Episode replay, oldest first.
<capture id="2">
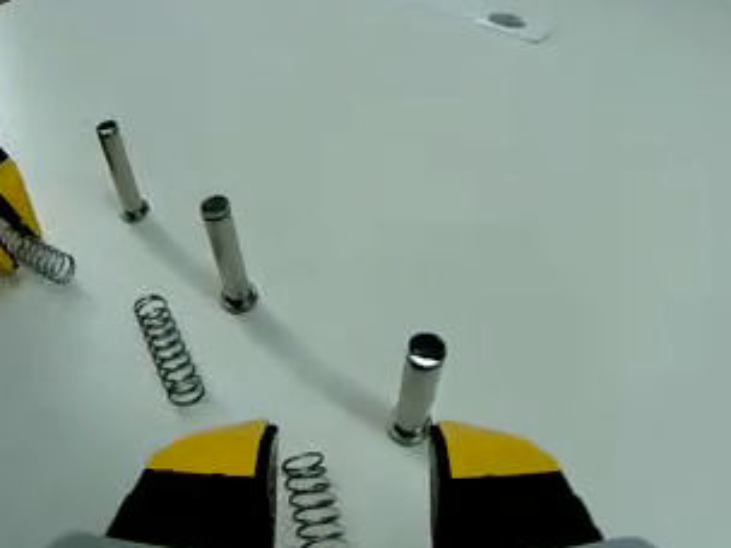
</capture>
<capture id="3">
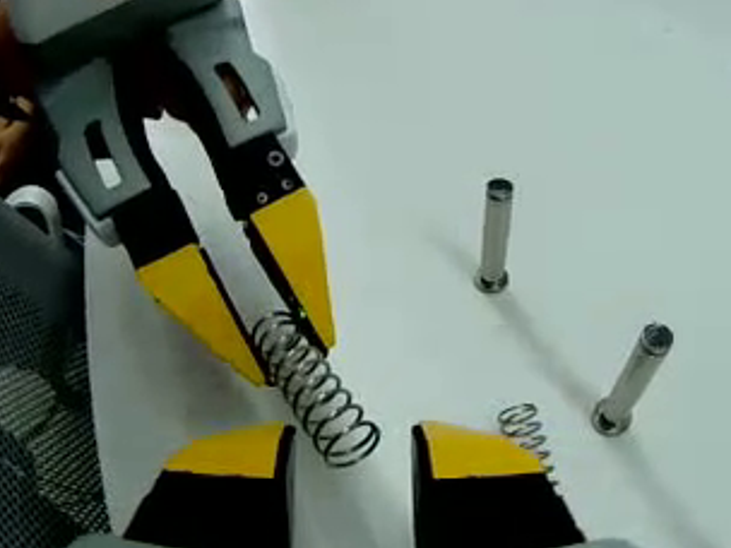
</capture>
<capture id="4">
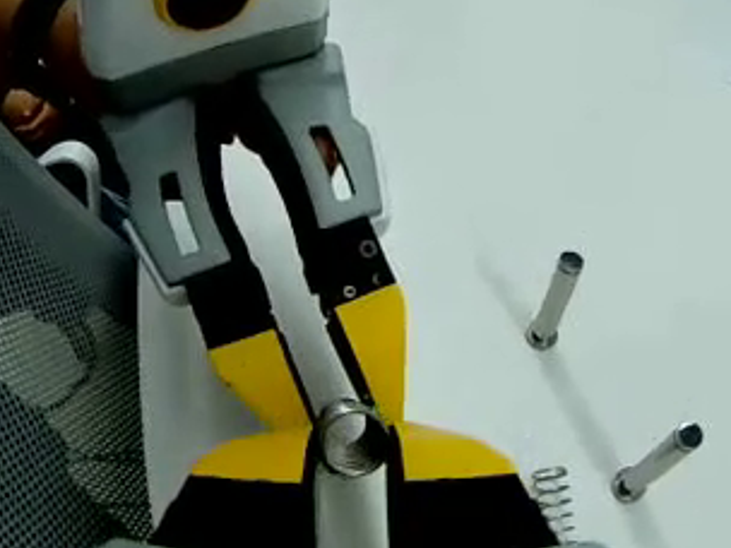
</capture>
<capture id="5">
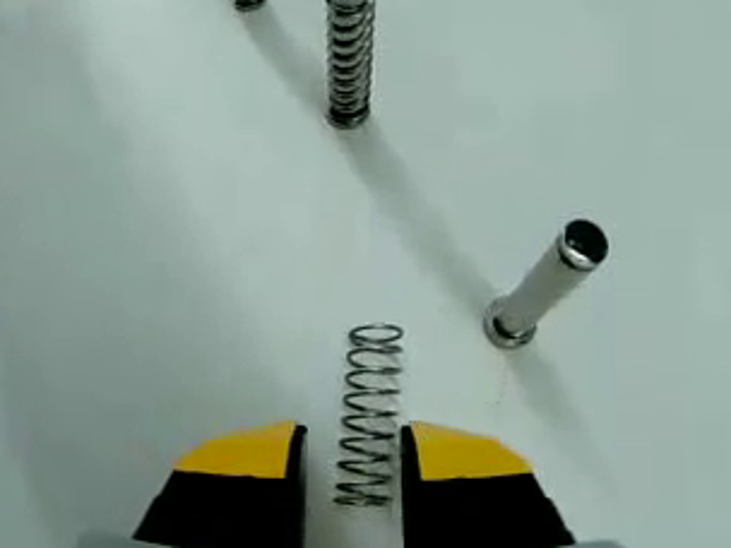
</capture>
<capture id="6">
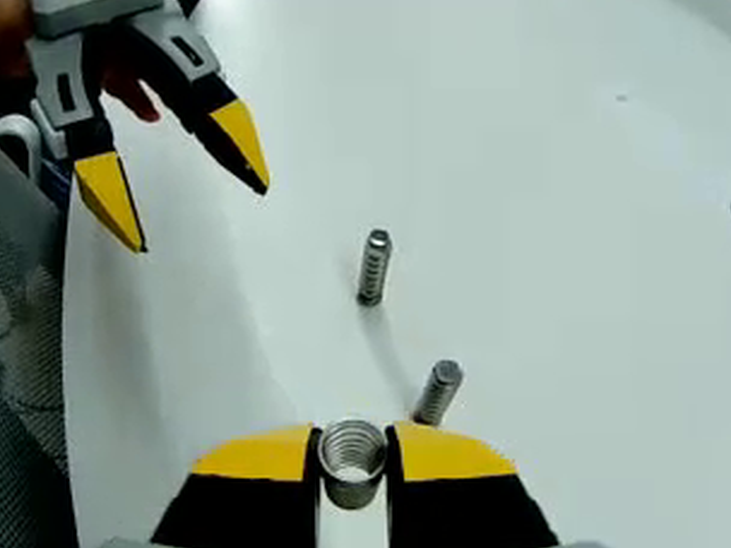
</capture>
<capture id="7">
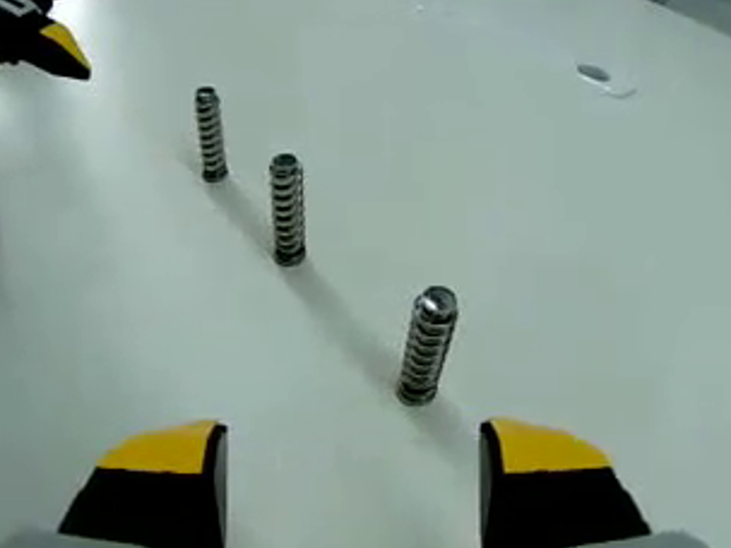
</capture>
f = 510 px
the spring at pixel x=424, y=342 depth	7 inches
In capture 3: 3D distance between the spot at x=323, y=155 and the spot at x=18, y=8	9 inches
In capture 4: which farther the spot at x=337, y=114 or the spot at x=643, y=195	the spot at x=643, y=195
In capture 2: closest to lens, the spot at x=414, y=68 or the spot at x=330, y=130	the spot at x=330, y=130
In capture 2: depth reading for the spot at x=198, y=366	8 inches
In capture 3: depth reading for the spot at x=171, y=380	9 inches
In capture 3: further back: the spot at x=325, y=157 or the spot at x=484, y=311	the spot at x=325, y=157
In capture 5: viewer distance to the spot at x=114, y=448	5 inches
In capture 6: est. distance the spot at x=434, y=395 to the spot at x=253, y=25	20 inches
